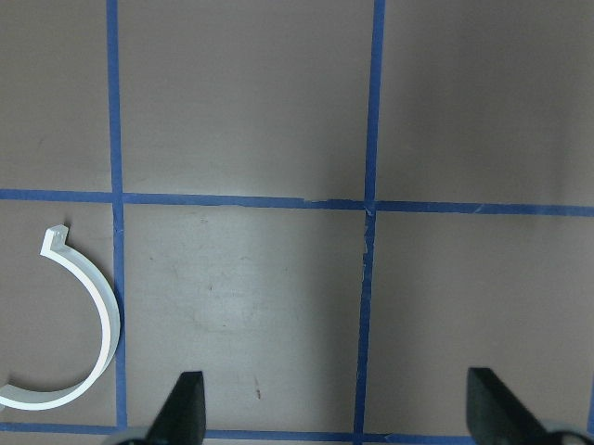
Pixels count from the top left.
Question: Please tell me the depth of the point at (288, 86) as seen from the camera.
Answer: about 39.3 centimetres

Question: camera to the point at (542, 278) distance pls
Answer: about 41.7 centimetres

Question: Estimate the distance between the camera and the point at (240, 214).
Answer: about 40.9 centimetres

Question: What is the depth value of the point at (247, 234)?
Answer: about 41.1 centimetres

